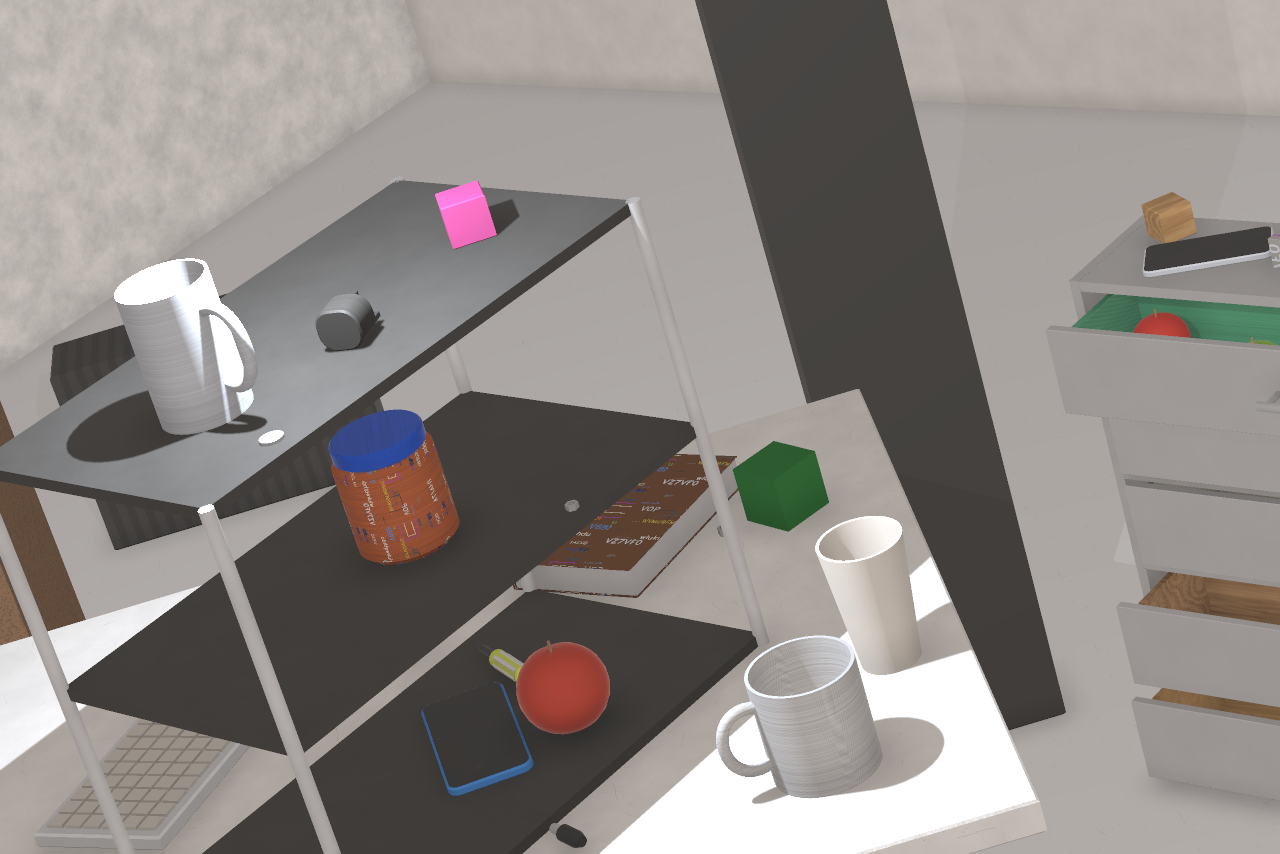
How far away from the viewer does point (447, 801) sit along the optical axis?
282.4 cm

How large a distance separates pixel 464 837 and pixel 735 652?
11.60 inches

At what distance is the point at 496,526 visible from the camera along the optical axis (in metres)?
2.776

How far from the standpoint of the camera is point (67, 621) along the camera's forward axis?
5.223m

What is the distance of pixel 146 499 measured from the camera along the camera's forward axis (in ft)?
8.227

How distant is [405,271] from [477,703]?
0.401 m

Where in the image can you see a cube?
[465,214]

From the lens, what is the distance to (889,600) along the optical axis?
110.24 inches

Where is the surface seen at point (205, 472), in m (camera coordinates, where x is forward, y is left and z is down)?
(2.518, 0.312, 0.033)

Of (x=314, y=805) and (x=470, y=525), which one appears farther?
(x=470, y=525)

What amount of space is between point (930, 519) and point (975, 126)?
2060 mm

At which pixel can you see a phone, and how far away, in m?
(476, 739), 2.883 m

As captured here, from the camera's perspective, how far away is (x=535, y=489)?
9.239ft

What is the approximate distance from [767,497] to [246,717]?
0.650m

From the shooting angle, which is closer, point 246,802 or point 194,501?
point 194,501

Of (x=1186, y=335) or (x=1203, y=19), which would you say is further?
(x=1203, y=19)

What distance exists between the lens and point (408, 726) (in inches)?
116.10

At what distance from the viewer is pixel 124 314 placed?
2.556 m

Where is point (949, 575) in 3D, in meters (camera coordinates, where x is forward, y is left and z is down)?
(4.384, -0.387, 0.186)
